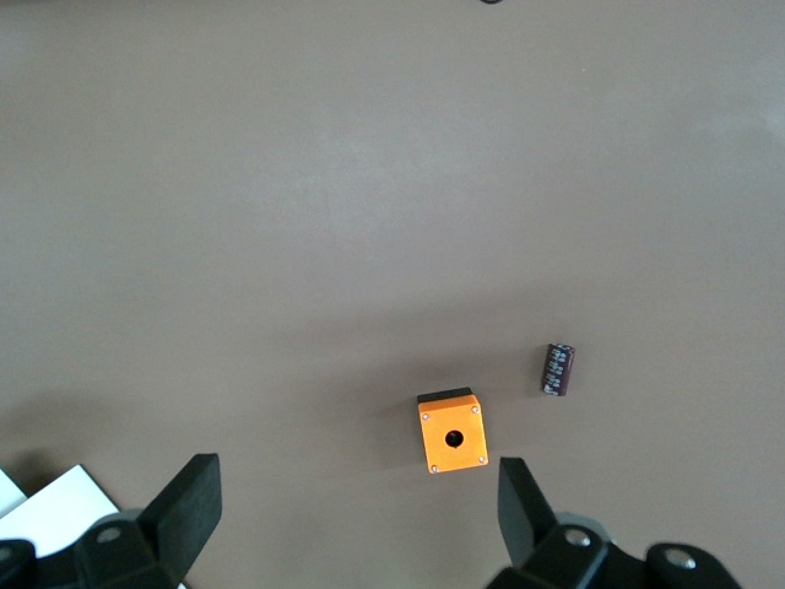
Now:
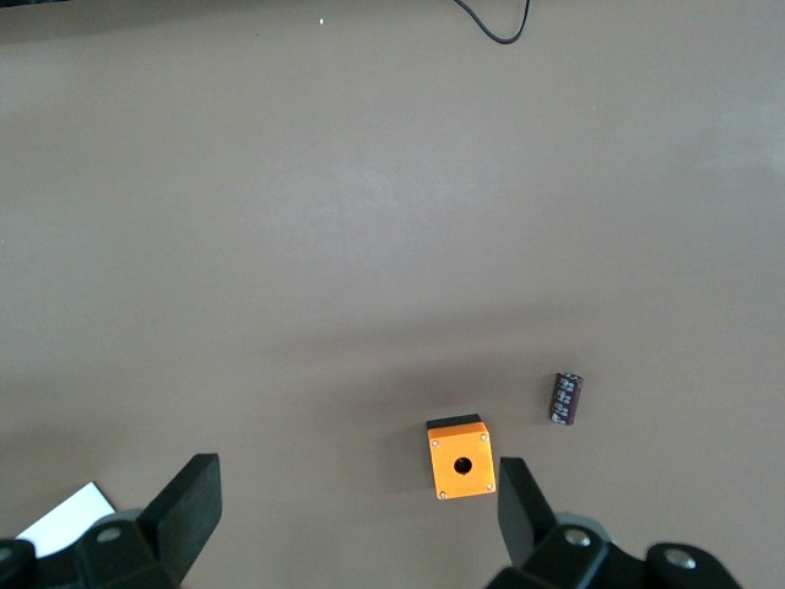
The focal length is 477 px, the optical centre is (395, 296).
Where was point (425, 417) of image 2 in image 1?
[415, 392]
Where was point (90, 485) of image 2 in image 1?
[77, 467]
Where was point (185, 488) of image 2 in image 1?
on the gripper
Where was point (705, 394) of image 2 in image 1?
[698, 362]
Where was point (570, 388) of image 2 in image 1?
[563, 359]
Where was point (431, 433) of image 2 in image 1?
[421, 407]
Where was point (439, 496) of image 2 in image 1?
[431, 470]
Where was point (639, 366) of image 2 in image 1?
[632, 335]
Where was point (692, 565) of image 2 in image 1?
on the gripper
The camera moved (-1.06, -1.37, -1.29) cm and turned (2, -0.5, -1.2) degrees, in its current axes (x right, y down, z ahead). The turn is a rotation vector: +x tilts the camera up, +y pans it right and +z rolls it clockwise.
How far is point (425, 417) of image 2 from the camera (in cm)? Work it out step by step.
Match in image 1: (415, 392)
Lens distortion: small
Corrected for the turn = (415, 392) rotated by (-2, 0.5, 1.2) degrees = (417, 410)
Disparity in x = 417 - 425 = -8 px, too small to triangulate
Estimated depth ≈ 63.0 cm
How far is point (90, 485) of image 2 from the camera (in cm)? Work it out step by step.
Match in image 1: (77, 467)
Lens distortion: small
Corrected for the turn = (77, 467) rotated by (-2, 0.5, 1.2) degrees = (75, 478)
Disparity in x = 75 - 90 = -15 px
Pixels from centre = 75 - 395 = -320 px
Depth = (focal length · move right - pixels from centre · move ahead) / disparity = (477 · (-1.06) - (-320) · (-1.29)) / (-15) = (-505.62 - 412.8) / (-15) = -918.42 / (-15) = 61.2 cm
